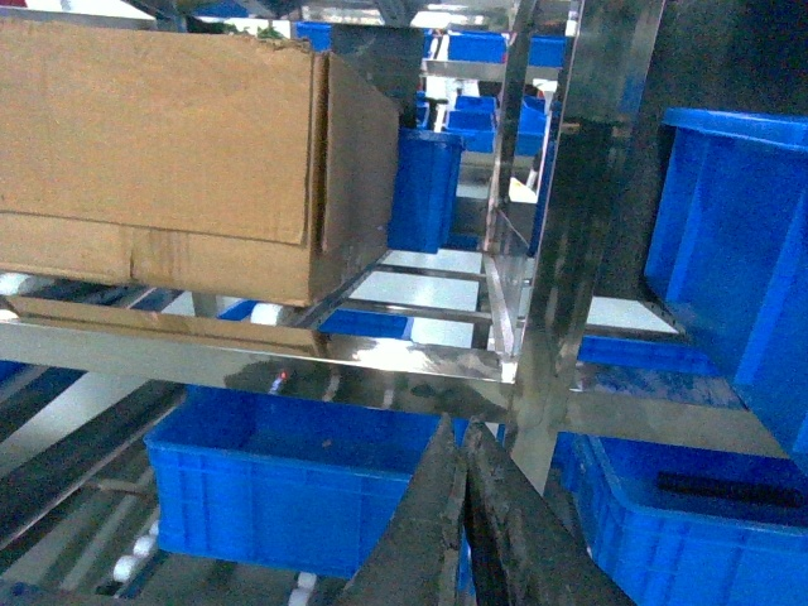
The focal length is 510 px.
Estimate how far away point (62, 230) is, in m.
0.425
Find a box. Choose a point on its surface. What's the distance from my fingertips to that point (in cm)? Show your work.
Where the fingertips would meet: pixel (454, 428), depth ≈ 10.1 cm
Box: pixel (220, 164), depth ≈ 38.8 cm
Forward = object depth - fingertip depth = 38.8 - 10.1 = 28.7 cm
Right of the fingertips ≈ -15.4 cm
Down from the fingertips ≈ -13.7 cm
Straight-line distance = √(forward² + right² + down²) = √(28.7² + (-15.4)² + (-13.7)²) = 35.3 cm
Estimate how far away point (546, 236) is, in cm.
30.0
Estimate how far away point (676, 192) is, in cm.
46.0
